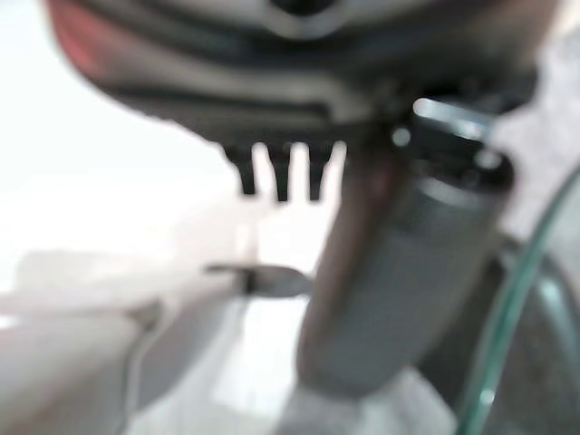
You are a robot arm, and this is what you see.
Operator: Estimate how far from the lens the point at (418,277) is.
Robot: 62 mm
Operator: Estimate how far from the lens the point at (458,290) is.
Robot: 63 mm
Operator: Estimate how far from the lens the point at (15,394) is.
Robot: 92 mm
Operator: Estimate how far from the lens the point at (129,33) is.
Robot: 38 mm
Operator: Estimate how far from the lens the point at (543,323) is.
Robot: 128 mm
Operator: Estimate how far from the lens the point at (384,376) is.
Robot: 82 mm
